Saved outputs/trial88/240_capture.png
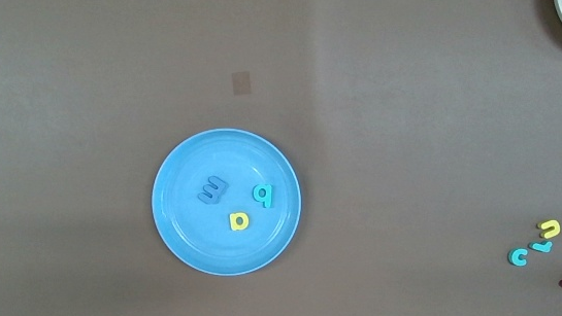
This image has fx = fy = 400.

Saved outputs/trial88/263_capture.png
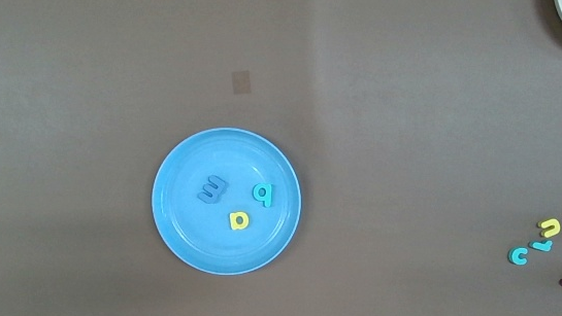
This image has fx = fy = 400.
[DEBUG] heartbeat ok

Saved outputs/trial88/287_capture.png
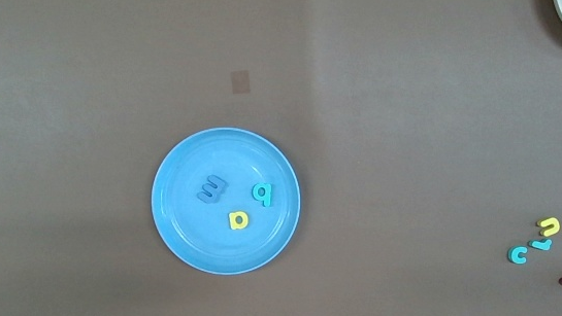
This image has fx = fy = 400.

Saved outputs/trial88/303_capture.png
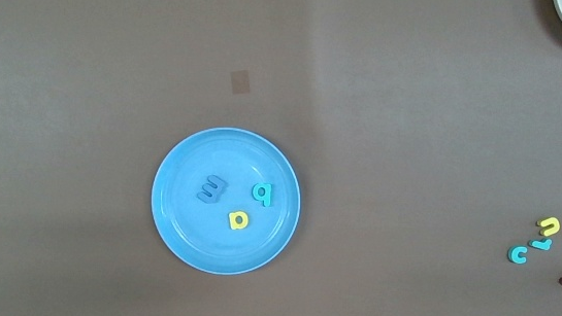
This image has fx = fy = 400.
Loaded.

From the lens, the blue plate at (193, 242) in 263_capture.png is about 55 centimetres away.
